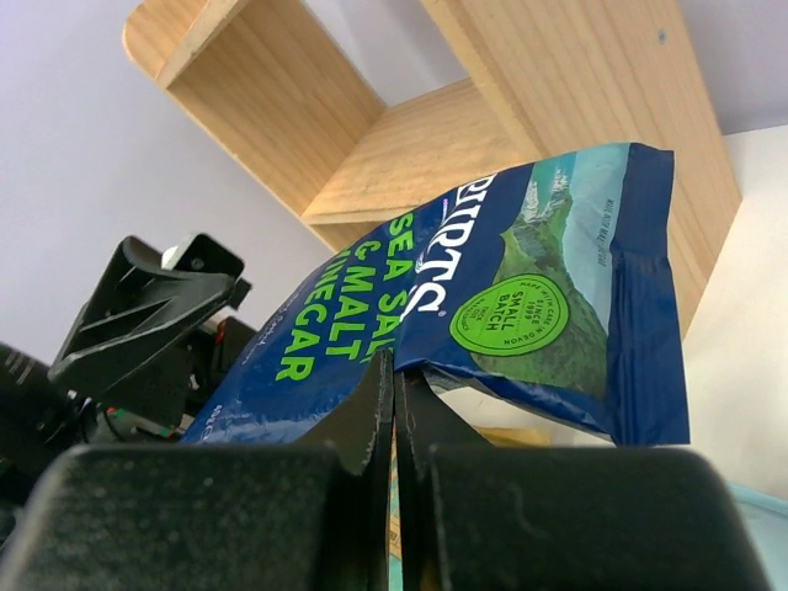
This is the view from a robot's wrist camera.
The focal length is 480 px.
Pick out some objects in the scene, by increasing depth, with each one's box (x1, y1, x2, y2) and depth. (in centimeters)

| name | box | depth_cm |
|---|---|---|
| wooden shelf | [302, 80, 539, 224] | 49.1 |
| wooden shelf | [123, 0, 384, 249] | 56.7 |

